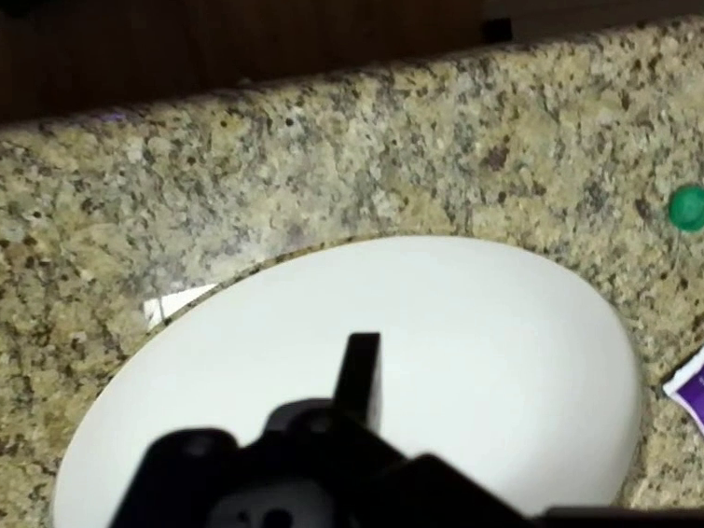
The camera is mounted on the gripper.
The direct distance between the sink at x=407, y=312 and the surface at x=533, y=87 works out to 16 centimetres.
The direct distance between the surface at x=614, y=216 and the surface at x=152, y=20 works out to 85 centimetres.
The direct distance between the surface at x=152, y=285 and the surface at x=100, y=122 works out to 9 centimetres.
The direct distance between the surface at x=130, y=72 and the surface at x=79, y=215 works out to 77 centimetres.
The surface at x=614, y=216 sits 44 centimetres from the camera.
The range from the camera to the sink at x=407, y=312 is 44 centimetres.
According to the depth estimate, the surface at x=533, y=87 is 40 centimetres from the camera.
